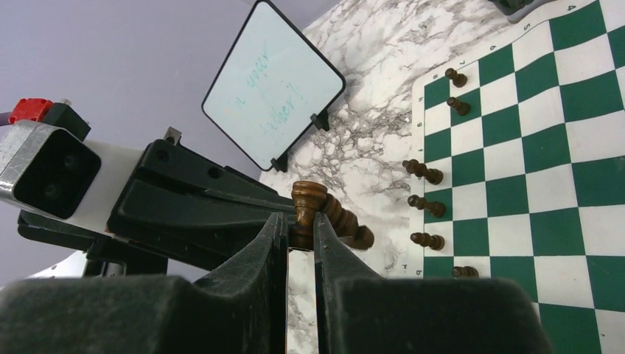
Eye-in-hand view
I'm trying to tell which is farther from the camera, the point at (467,223) or the point at (269,224).

The point at (467,223)

How much is the distance from the point at (318,22) to the point at (467,223) (cm)? A rough figure will do. Write numbers in words.

Sixty-five centimetres

How far is the point at (318,22) from me, looking through this camera (cm)? A rough figure will do. Write numbers in words.

Seventy-nine centimetres

